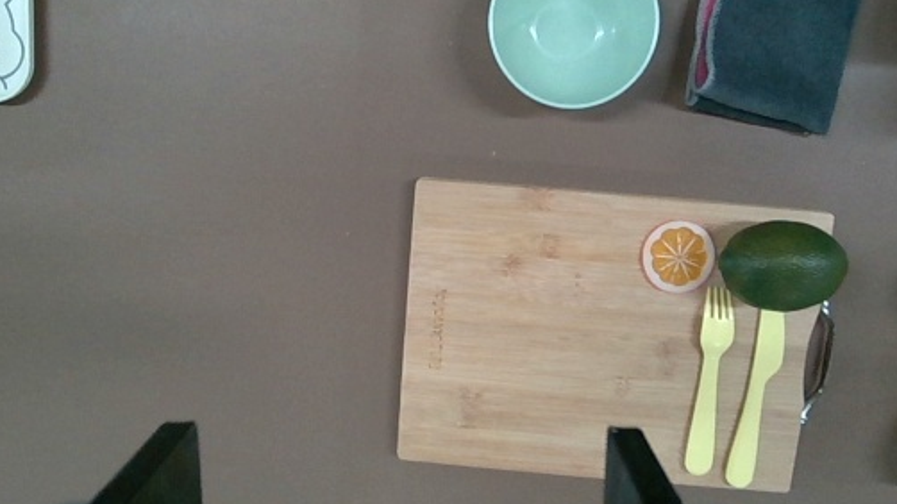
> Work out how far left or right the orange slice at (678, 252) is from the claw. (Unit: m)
right by 0.190 m
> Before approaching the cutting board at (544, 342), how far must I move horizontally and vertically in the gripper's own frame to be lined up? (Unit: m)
right by 0.087 m, down by 0.108 m
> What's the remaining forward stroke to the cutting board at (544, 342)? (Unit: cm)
38.8 cm
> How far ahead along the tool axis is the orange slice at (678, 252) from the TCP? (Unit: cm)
37.7 cm
